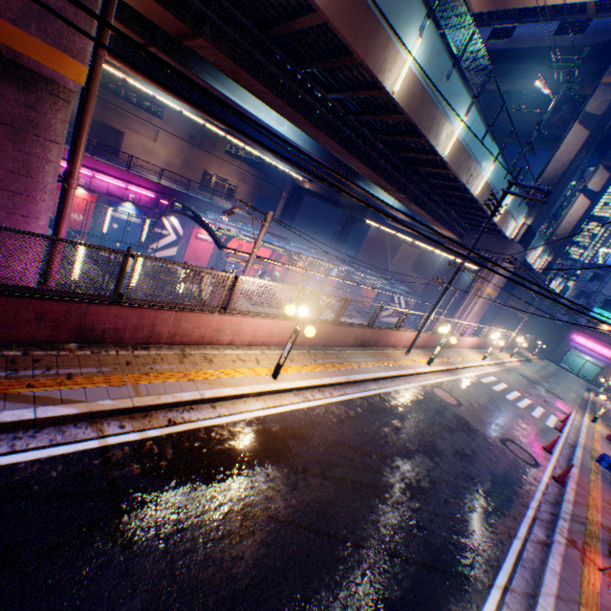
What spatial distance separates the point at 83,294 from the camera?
602cm

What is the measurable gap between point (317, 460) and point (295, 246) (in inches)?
985

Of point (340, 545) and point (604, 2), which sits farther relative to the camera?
point (604, 2)

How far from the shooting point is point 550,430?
15945mm

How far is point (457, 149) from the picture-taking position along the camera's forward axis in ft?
49.4

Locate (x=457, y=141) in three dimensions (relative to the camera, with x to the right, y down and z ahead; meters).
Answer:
(7.30, -7.89, 14.71)

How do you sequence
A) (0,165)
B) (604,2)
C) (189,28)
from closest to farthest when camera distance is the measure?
(0,165) < (189,28) < (604,2)

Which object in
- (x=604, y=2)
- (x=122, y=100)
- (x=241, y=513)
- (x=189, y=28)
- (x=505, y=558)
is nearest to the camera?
(x=241, y=513)

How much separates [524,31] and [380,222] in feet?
63.4

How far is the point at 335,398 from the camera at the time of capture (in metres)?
9.50

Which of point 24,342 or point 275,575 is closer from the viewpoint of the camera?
point 275,575

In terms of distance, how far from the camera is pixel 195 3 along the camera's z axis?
9012 mm

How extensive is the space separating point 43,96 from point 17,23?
978mm

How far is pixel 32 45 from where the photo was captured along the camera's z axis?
16.9 feet

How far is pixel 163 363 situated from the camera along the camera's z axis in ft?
23.3

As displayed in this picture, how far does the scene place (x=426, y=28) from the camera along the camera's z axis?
34.5 feet

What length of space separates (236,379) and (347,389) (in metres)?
4.16

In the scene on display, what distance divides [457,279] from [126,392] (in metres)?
48.1

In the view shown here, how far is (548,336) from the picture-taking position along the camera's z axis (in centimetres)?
4946

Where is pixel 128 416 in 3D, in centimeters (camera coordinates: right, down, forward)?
(-328, 206, 566)

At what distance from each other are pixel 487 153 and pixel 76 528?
2136cm

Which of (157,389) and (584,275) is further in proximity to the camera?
(584,275)

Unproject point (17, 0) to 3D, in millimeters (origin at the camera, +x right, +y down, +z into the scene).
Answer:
(-4567, -4839, 4858)
